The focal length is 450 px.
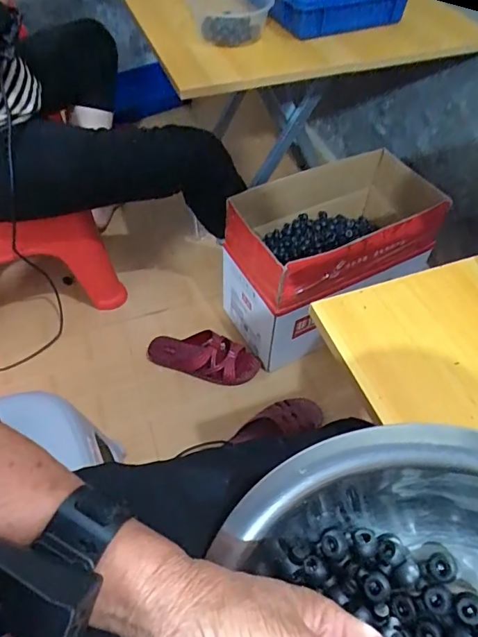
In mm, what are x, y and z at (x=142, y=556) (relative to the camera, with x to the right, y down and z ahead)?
(-54, 134, 255)

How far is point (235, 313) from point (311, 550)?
28.03 inches

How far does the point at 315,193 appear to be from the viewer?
3.100 ft

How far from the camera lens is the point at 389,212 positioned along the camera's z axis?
39.60 inches

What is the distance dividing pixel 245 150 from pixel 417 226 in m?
0.819

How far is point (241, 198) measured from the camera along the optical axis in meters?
0.852

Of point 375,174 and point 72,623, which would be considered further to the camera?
point 375,174

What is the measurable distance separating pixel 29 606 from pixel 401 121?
1211 mm

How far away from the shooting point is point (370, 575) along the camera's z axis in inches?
11.86

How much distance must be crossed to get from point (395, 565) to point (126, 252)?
1081mm

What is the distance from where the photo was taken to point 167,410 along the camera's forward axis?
917 mm

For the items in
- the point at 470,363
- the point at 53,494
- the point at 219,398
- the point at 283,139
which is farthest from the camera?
the point at 283,139

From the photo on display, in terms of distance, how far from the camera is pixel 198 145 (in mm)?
783

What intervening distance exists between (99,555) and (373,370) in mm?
256

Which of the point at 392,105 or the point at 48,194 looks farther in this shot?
the point at 392,105

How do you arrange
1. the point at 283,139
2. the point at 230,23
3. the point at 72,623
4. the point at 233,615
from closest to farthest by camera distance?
1. the point at 72,623
2. the point at 233,615
3. the point at 230,23
4. the point at 283,139

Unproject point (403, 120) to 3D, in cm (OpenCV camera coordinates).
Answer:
(40.5, -48.9, 111.8)

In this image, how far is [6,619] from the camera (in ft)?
0.692

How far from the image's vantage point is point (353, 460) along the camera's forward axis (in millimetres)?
273

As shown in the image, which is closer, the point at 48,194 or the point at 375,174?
the point at 48,194

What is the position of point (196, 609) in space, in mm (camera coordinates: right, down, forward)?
(-23, 154, 239)

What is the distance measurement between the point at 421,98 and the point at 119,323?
2.812 ft

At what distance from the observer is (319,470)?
281 millimetres
